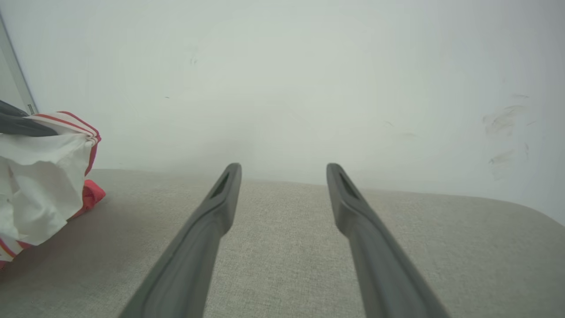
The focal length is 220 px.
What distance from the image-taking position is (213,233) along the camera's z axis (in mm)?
78

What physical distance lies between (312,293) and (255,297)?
58mm

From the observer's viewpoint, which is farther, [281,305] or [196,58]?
[196,58]

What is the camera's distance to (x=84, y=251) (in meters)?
0.279

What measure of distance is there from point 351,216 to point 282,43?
51.6 centimetres

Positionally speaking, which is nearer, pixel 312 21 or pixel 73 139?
pixel 73 139

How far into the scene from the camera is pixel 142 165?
29.21 inches

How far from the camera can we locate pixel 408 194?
0.411 metres

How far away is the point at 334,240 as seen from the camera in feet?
0.935

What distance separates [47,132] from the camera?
0.194 metres

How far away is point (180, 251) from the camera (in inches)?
2.61

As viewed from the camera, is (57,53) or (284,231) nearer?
(284,231)

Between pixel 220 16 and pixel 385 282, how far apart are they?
2.025ft

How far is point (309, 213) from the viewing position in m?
0.344

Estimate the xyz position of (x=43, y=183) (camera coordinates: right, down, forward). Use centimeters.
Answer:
(-20.4, 2.4, 17.4)

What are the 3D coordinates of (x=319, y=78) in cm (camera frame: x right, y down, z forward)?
(9.1, -18.6, 51.7)

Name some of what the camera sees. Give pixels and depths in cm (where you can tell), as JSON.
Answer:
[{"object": "garment", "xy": [40, 189]}, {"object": "pale wall", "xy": [282, 66], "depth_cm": 52.5}]

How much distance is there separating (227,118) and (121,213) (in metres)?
0.344
